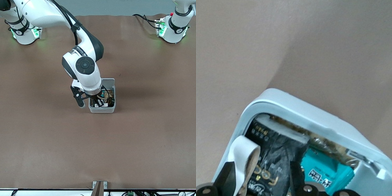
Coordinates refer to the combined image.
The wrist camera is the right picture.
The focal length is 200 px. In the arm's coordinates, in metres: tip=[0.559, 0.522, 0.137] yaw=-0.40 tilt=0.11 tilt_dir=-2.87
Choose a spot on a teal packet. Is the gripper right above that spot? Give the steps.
Teal packet: at (320, 173)
Going straight down, the gripper lands at: (262, 171)
Gap right in the picture ≈ 0.049 m
Gap up in the picture ≈ -0.009 m
Picture right, in the arm's axes = (cos(yaw), sin(yaw)) = (cos(-0.40), sin(-0.40)) = (0.921, -0.389)
Picture up, in the arm's axes = (-sin(yaw), cos(yaw)) = (0.389, 0.921)
Move = gap right × picture right + gap up × picture up = 0.049 × (0.921, -0.389) + (-0.009) × (0.389, 0.921) = (0.042, -0.027) m
New position = tip + move = (0.559, 0.522) + (0.042, -0.027) = (0.601, 0.495) m
Length of the move = √(0.042² + (-0.027)²) = 0.050 m
Lined up (within 0.02 m)? 0.050 ≥ 0.02, so no
